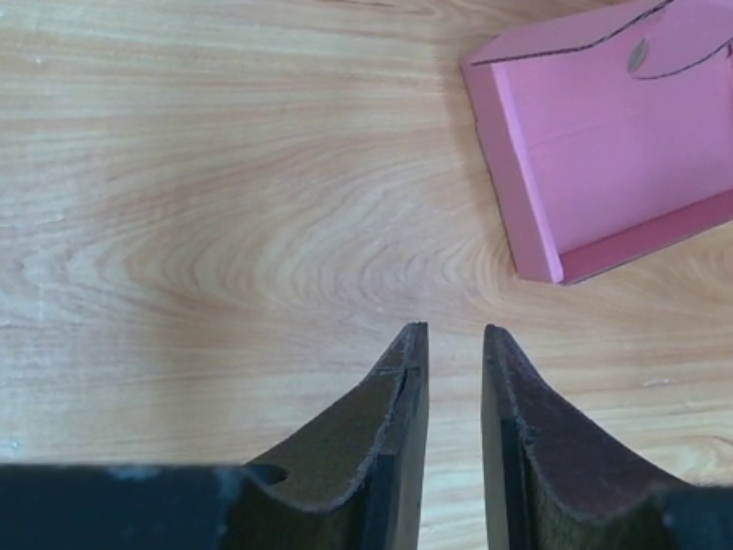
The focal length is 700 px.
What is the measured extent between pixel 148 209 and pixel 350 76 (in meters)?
0.075

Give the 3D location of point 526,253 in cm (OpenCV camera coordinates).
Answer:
(5.6, -0.8, 23.8)

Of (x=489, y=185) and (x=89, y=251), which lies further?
(x=489, y=185)

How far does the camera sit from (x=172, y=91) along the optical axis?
0.698 ft

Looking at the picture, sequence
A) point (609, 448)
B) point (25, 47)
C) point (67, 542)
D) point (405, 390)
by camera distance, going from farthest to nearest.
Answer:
point (25, 47), point (405, 390), point (609, 448), point (67, 542)

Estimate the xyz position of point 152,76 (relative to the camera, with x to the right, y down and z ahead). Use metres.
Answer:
(-0.061, -0.058, 0.211)

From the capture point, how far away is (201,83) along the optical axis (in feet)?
0.705

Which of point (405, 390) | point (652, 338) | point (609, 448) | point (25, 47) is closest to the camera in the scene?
point (609, 448)

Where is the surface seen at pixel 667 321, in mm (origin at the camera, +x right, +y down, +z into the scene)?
(124, 19, 275)

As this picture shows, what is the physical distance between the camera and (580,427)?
0.090 metres

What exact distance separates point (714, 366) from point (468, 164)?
14.4 centimetres

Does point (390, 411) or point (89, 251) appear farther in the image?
point (89, 251)

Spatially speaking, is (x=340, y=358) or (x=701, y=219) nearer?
(x=340, y=358)

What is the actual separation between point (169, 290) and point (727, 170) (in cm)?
22.3

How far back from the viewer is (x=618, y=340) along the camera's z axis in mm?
268

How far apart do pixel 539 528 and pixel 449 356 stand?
0.195 m

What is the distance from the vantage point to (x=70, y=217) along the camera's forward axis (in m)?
0.208

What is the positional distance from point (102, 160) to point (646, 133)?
0.194 m

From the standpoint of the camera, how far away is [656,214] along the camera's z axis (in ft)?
0.879

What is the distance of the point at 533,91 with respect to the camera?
0.246m

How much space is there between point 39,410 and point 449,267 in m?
0.131

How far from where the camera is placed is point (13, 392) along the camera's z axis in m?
0.207

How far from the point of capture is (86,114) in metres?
0.207
